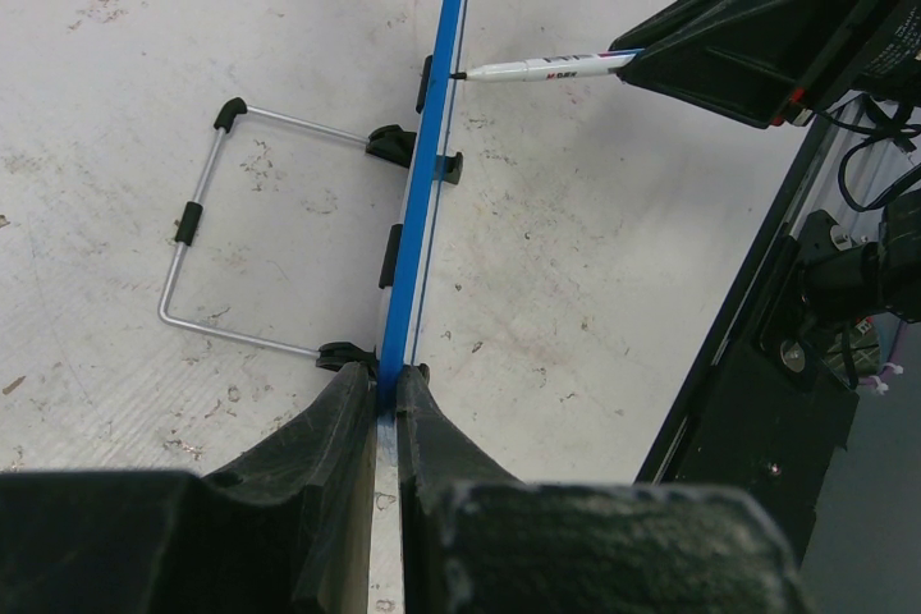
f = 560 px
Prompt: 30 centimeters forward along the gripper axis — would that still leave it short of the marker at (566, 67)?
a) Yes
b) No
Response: b) No

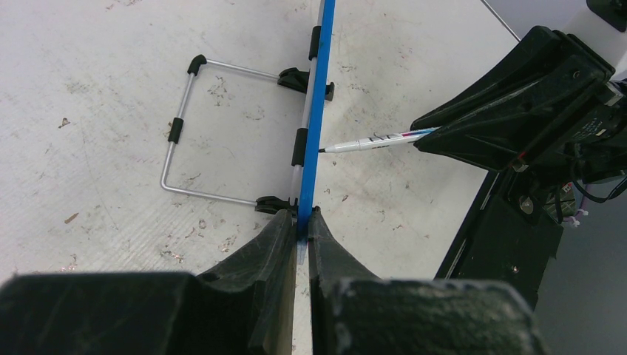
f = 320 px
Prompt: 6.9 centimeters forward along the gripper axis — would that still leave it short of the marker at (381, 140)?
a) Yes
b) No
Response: a) Yes

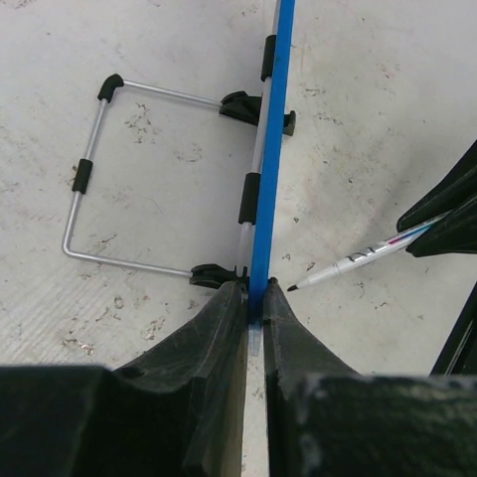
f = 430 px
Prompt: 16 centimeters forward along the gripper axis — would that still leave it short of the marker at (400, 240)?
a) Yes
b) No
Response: b) No

